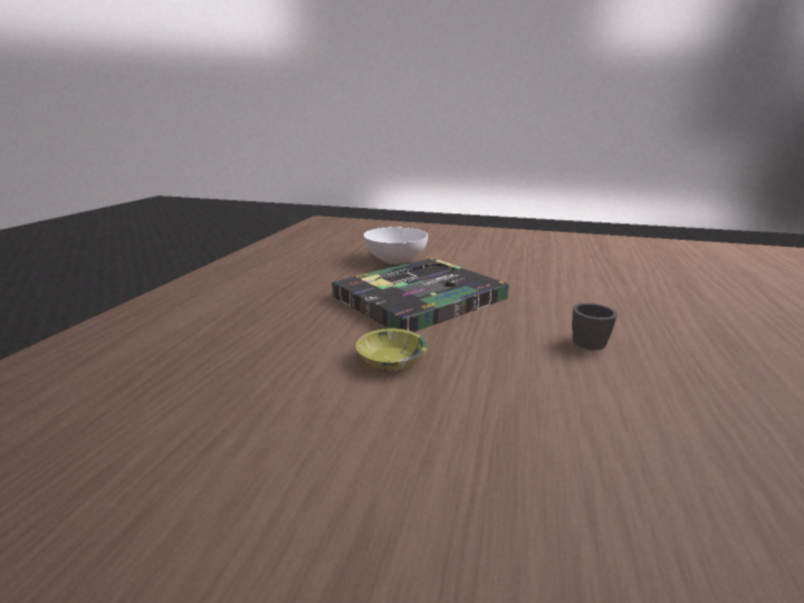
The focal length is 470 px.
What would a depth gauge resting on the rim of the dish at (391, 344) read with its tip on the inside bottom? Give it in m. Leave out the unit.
0.016
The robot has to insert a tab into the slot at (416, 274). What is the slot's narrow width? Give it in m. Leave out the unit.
0.051
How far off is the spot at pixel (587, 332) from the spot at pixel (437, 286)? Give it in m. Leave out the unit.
0.208
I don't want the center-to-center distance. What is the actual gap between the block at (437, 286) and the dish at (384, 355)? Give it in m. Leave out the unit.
0.020
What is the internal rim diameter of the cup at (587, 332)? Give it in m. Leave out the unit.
0.038
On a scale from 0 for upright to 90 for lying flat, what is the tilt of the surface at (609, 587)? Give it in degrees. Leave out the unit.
90
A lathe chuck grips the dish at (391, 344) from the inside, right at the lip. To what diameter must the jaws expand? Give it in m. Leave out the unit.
0.066
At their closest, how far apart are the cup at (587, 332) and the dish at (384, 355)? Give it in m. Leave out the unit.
0.169
